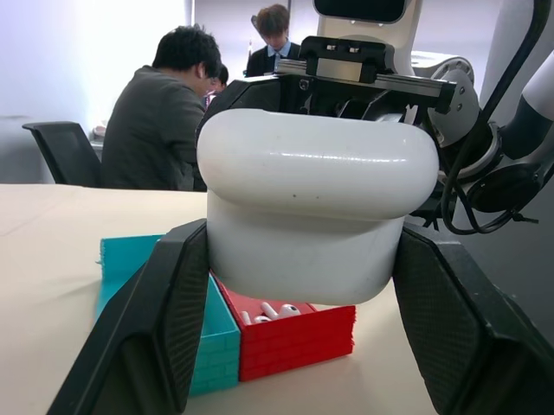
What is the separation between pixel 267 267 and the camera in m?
0.086

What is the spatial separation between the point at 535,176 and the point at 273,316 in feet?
0.821

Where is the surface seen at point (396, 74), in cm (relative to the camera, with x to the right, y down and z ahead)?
(5.2, -5.8, 14.4)

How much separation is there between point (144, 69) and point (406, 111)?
0.991 meters

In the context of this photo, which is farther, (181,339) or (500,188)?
(500,188)

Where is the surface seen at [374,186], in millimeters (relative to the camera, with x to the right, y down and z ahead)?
(21, -5, 72)

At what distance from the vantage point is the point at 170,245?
79 millimetres

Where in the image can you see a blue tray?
[209,332]

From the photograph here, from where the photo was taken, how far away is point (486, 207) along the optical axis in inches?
12.30

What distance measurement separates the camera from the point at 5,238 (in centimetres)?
37.9

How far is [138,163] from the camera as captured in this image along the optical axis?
0.928 m

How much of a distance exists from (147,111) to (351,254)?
3.061ft

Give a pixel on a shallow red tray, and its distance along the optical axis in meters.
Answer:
(299,332), 0.213 meters

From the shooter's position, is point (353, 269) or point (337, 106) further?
point (337, 106)

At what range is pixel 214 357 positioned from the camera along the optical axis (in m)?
0.192

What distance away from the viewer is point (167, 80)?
36.10 inches

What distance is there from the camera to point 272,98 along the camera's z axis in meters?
0.149

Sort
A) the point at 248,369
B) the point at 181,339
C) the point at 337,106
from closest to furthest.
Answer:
the point at 181,339 → the point at 337,106 → the point at 248,369
